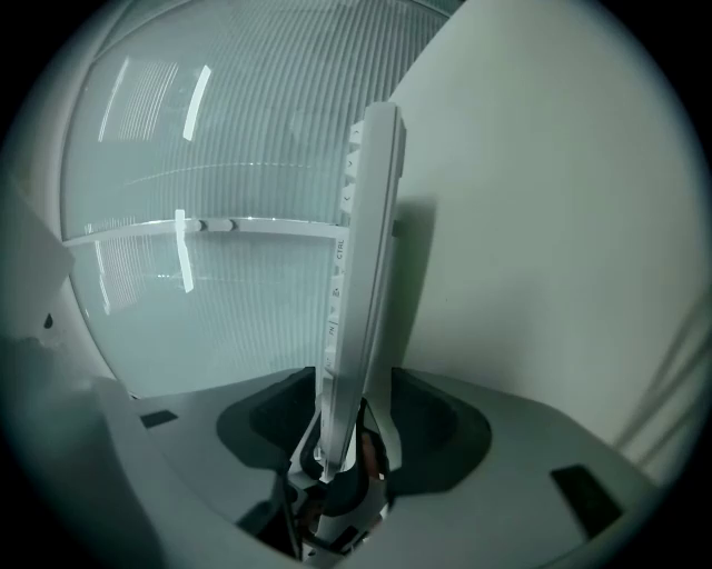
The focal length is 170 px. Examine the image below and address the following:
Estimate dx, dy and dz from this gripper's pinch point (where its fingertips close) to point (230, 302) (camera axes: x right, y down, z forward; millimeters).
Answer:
(-378, 6, 337)

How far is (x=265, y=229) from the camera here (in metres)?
0.386

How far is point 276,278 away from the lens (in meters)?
0.452

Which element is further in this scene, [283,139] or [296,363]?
[296,363]

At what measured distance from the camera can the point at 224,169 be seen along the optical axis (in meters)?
0.317

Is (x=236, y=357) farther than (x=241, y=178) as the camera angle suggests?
Yes

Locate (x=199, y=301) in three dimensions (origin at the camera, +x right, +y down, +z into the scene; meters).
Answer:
(-0.496, 0.058, 0.417)

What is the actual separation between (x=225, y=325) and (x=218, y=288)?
0.130 meters

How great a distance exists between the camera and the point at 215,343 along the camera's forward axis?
0.476 m

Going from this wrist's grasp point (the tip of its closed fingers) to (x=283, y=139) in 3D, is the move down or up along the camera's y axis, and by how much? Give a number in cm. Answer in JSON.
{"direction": "up", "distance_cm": 41.6}

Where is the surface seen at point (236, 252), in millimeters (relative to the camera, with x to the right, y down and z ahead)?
(-330, -84, 401)

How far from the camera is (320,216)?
1.372ft

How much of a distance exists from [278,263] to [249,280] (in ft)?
0.334

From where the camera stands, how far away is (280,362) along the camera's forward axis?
558 mm

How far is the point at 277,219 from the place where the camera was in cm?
39.3

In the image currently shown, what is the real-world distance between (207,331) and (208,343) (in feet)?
0.188

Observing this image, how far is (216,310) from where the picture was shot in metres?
0.440

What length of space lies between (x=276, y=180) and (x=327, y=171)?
13.2 cm

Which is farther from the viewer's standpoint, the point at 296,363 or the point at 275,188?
the point at 296,363

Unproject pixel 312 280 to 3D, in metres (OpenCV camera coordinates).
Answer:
(-0.128, -0.008, 0.476)

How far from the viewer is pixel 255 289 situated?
0.449 metres

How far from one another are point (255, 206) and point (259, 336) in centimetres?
40.2

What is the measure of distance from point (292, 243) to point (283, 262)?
59mm

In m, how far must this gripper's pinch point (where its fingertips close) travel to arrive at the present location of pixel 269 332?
0.499
